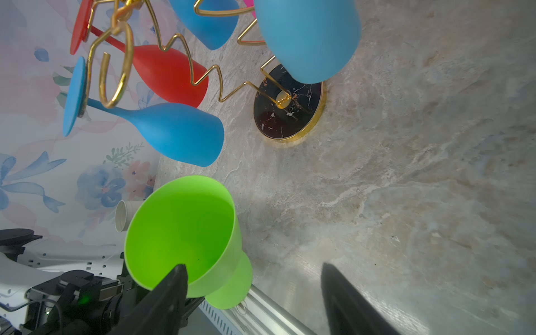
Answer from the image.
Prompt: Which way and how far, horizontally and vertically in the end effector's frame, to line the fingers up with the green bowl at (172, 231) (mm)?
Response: It's 76 mm to the left and 44 mm down.

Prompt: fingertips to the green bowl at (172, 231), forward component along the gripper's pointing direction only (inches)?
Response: Approx. 2.9 in.

